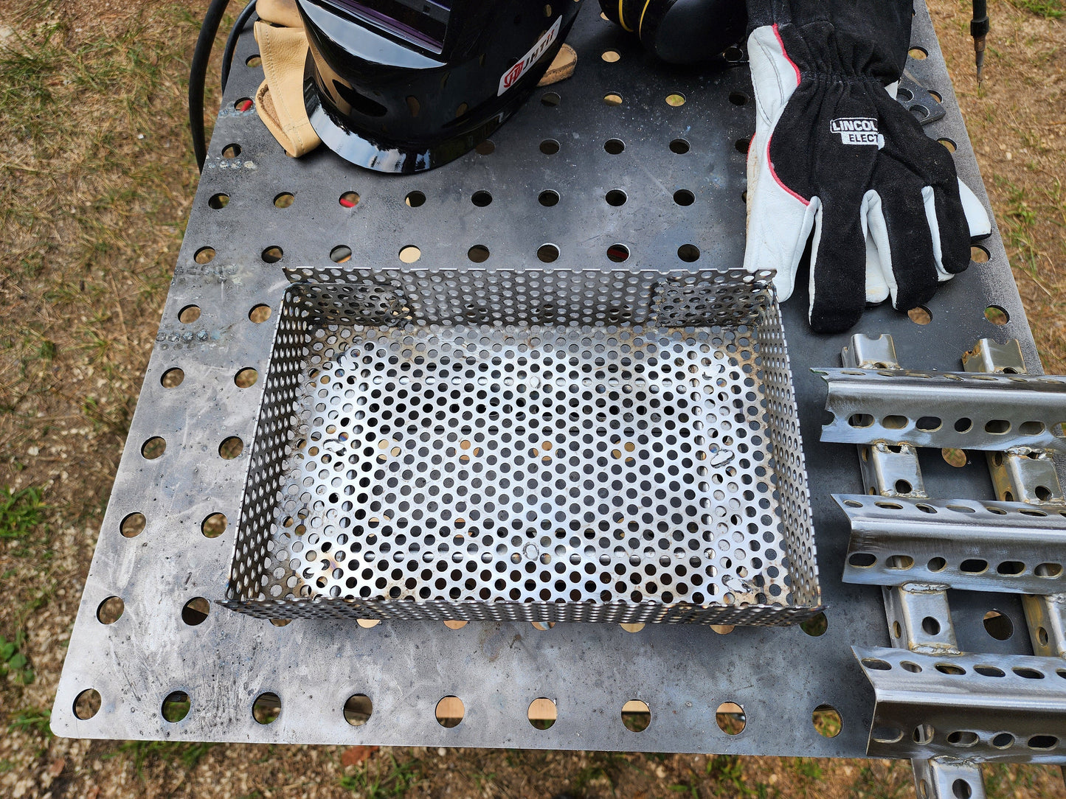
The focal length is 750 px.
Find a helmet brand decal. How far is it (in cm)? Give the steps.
Location: (530, 57)
Endpoints: (496, 95), (562, 17)
Apparent span = √((562 − 496)² + (95 − 17)²) = 102 px
Actual span ≈ 6.9 cm
Distance = focal length × actual span / apparent span = 750 × 6.9 / 102 = 50.7 cm
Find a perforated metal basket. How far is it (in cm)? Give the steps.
Location: (527, 452)
Endpoints: (255, 452), (800, 452)
Apparent span = 800 − 255 = 545 px
Actual span ≈ 34.7 cm
Distance = focal length × actual span / apparent span = 750 × 34.7 / 545 = 47.8 cm
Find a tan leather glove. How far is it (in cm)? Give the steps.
Location: (285, 88)
Endpoints: (273, 0), (294, 157)
Apparent span = √((294 − 273)² + (157 − 0)²) = 158 px
Actual span ≈ 11.7 cm
Distance = focal length × actual span / apparent span = 750 × 11.7 / 158 = 55.5 cm
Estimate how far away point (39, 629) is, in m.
0.779
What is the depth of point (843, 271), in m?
0.503
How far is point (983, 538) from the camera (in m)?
0.419
